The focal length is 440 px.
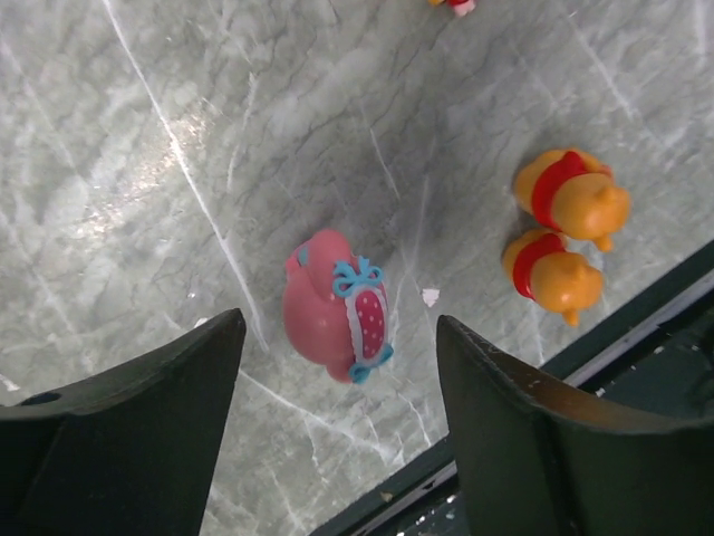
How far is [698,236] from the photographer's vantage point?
0.693ft

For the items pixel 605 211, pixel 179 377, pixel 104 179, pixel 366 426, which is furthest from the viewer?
pixel 366 426

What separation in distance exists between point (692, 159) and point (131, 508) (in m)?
0.25

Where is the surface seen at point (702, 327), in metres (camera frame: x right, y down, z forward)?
(0.183, 0.030, 0.228)

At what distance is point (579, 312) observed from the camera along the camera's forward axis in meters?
0.22

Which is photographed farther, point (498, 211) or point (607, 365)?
point (607, 365)

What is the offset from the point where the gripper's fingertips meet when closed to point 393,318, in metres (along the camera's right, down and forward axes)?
(0.024, 0.005, 0.059)

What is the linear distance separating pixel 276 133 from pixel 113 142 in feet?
0.21

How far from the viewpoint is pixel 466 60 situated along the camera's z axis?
6.79 inches

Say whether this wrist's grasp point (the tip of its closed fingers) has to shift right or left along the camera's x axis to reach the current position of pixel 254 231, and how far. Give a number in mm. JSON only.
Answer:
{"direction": "left", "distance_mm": 37}

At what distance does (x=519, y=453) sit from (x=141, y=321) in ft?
0.57

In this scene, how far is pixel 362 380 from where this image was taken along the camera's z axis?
0.517 feet

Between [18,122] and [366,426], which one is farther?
[366,426]

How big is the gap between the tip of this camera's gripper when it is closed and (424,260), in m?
0.07

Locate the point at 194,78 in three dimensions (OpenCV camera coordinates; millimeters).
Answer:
(-61, -73, 164)

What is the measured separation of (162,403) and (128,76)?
0.433 feet

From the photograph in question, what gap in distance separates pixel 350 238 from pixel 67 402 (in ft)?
0.44

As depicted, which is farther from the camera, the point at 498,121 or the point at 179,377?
the point at 498,121

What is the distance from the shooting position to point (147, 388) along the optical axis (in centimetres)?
8.3

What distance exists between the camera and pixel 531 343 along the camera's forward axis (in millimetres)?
222

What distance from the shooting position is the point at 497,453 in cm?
8.5

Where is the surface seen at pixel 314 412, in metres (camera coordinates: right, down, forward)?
(-0.021, 0.072, 0.222)

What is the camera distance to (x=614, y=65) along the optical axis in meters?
0.18

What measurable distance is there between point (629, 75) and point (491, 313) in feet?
0.39

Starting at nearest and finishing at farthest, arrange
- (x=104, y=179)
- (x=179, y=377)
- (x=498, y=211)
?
1. (x=179, y=377)
2. (x=104, y=179)
3. (x=498, y=211)

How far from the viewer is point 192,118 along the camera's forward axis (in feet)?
0.56

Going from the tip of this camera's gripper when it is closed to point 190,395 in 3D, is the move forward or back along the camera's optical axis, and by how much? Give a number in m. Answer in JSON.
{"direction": "back", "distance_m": 0.047}
